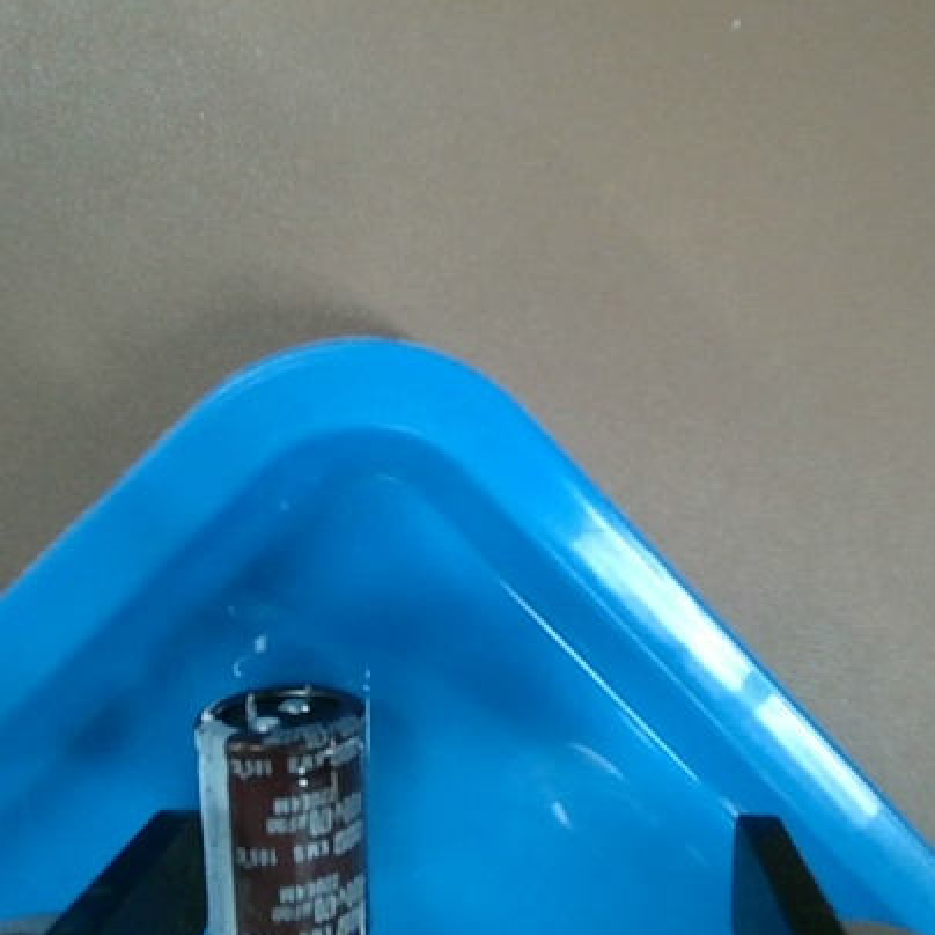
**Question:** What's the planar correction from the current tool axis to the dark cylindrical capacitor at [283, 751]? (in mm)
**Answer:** Correction is 30 mm to the left and 25 mm up.

